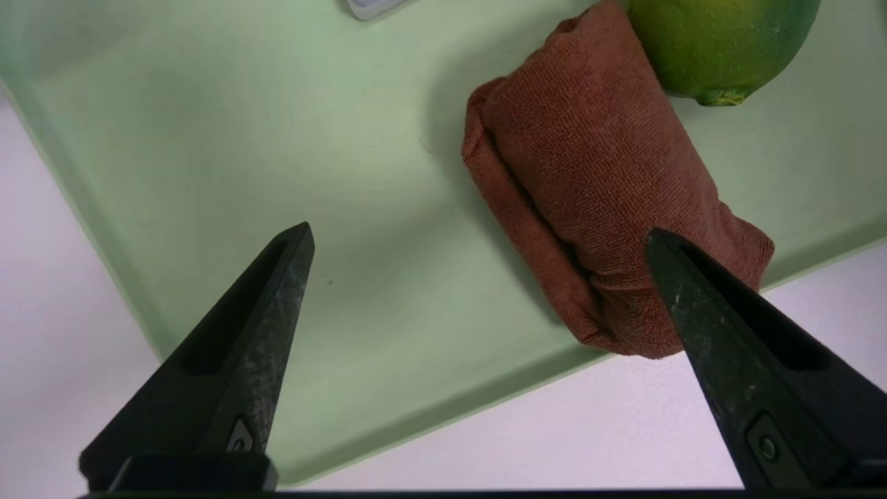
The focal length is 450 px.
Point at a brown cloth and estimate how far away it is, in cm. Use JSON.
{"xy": [596, 202], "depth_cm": 15.6}
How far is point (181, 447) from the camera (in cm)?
6.1
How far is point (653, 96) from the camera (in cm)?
15.6
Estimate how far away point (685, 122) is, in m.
0.21
